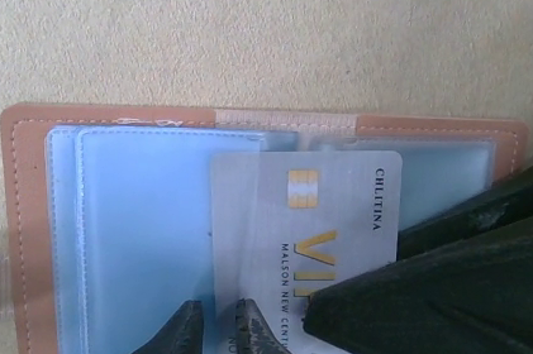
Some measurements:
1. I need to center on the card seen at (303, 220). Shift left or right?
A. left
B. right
B
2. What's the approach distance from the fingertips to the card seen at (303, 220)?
1.8 centimetres
